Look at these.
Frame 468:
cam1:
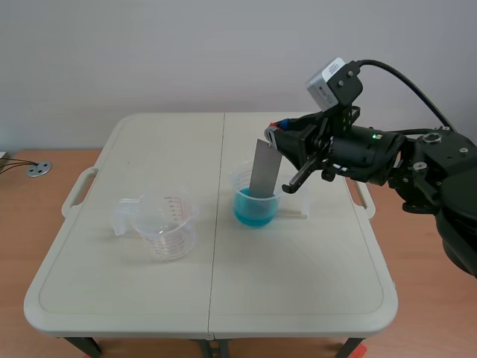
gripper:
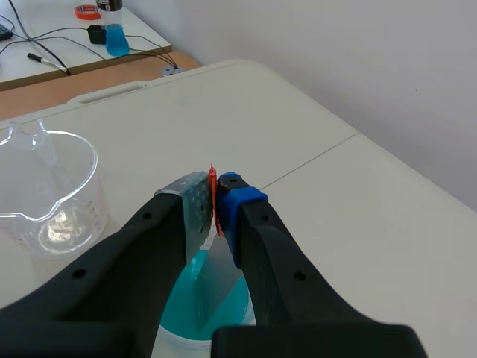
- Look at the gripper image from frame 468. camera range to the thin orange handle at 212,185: 0.125 m.
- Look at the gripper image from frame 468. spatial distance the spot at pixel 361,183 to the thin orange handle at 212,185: 0.309 m.
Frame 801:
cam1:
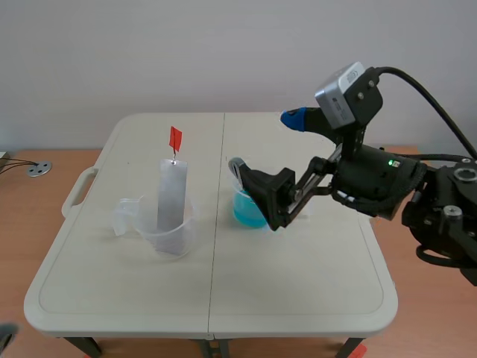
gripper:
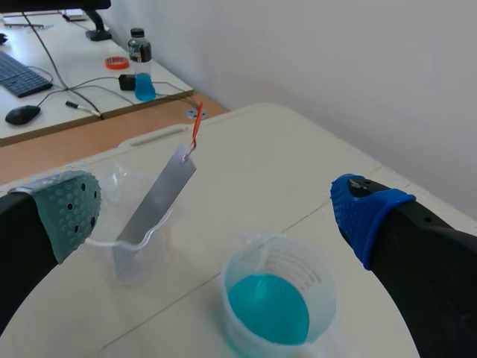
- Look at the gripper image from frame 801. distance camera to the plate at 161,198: 0.268 m.
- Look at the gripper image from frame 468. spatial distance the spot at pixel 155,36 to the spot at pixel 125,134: 0.773 m.
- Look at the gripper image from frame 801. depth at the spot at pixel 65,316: 0.272 m.
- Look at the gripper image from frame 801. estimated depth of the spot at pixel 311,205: 0.410 m.
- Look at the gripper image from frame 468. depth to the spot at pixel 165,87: 0.466 m.
